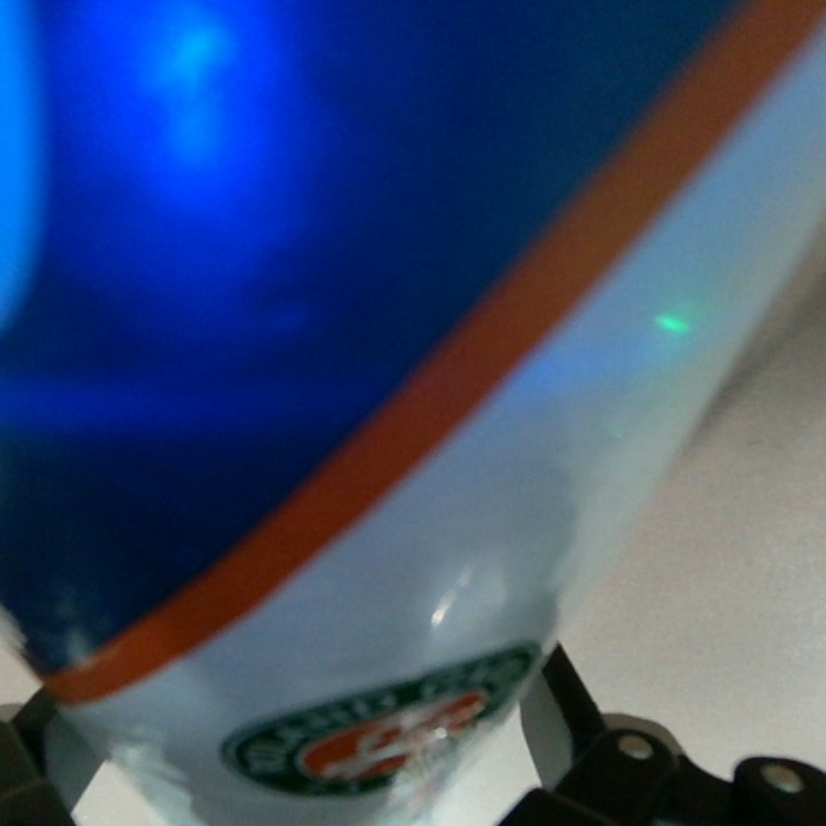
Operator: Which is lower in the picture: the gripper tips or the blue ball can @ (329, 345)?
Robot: the gripper tips
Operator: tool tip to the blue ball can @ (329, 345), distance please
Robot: 0.087 m
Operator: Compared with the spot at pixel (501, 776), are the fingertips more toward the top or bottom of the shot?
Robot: top
